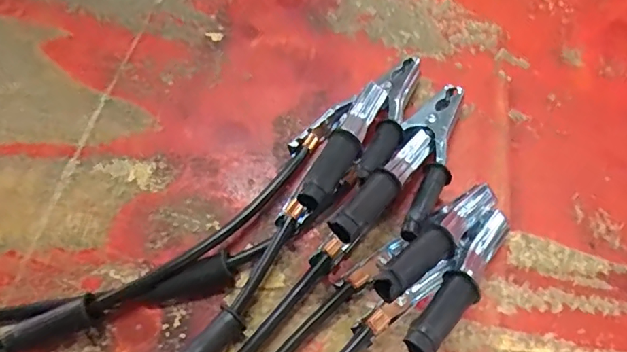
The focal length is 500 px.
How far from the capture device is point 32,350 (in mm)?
335

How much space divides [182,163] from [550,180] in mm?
298

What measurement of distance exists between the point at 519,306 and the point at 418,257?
0.354ft

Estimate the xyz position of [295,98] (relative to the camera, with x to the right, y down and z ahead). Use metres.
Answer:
(-0.016, -0.068, 0.439)

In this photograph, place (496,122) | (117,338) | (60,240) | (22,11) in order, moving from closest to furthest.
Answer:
(117,338) → (60,240) → (496,122) → (22,11)

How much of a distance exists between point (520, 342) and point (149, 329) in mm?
255

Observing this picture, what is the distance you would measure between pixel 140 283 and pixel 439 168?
0.743 ft

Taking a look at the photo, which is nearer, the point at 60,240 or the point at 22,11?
the point at 60,240

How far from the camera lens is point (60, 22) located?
0.468m

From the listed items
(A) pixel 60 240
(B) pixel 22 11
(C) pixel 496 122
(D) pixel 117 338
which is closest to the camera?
(D) pixel 117 338

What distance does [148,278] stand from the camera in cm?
34.4

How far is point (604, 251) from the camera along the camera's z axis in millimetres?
375

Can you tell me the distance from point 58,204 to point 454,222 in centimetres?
29.9

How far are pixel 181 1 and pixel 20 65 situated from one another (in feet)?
0.516

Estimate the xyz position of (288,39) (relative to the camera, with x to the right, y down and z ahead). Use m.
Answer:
(-0.023, -0.127, 0.464)

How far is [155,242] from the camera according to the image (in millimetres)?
376

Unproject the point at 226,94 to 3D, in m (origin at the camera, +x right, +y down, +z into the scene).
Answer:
(-0.077, -0.073, 0.443)

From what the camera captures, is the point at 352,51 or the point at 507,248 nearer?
the point at 507,248

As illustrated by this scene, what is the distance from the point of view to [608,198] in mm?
394

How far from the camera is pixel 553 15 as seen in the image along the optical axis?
48.5cm

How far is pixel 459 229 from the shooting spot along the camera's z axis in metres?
0.342

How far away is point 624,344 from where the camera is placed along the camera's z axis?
342mm

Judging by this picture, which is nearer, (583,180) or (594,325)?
(594,325)
